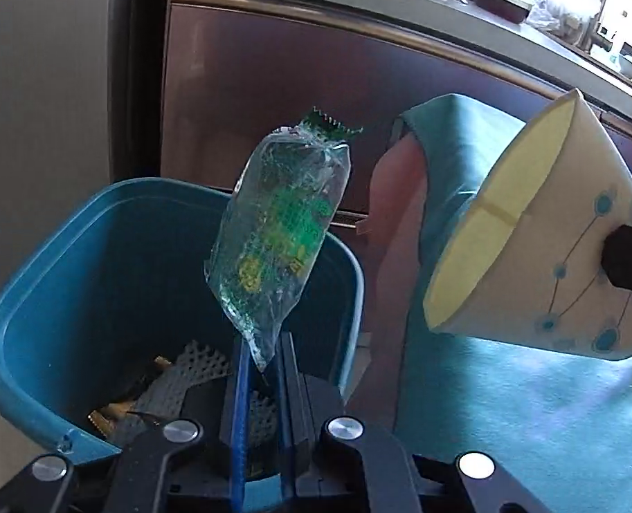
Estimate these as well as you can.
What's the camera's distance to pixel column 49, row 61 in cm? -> 38.9 cm
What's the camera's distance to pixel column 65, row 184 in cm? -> 51.4 cm
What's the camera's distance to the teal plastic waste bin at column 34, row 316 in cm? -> 21.2 cm
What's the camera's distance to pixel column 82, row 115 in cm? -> 44.7 cm
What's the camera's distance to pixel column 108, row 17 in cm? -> 37.1 cm
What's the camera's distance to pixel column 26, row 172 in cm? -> 49.2 cm
